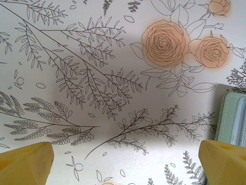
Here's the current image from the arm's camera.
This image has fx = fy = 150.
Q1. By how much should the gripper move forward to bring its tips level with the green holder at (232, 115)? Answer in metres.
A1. approximately 0.037 m

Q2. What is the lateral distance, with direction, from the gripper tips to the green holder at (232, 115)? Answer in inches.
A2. right 3.6 in

